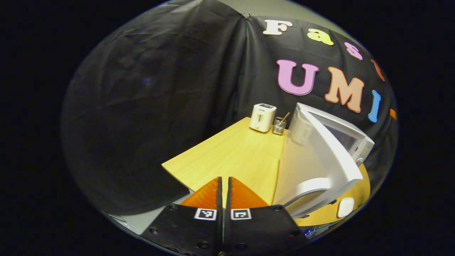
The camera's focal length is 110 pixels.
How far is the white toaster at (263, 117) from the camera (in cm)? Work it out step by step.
Actual size ≈ 12.9 cm
Opposite edges: (251, 115), (273, 120)
Apparent size = √((273 - 251)² + (120 - 115)²) = 23 px
Distance = focal length × actual size / apparent size = 110 × 12.9 / 23 = 61.7 cm
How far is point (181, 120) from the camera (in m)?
0.554
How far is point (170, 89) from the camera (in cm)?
43.4
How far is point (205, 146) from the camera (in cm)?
44.7
